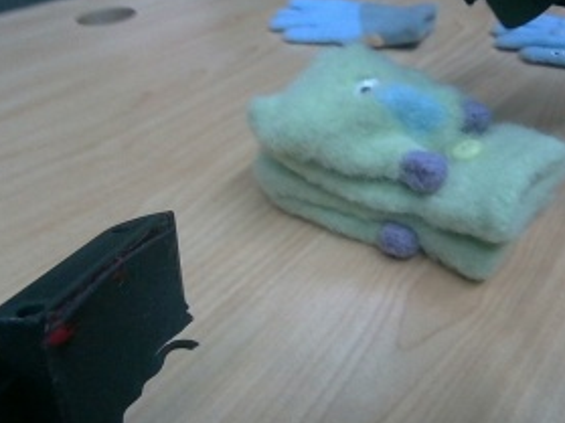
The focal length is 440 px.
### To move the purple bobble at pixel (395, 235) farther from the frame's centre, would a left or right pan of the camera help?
left

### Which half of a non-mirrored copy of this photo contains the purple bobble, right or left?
right

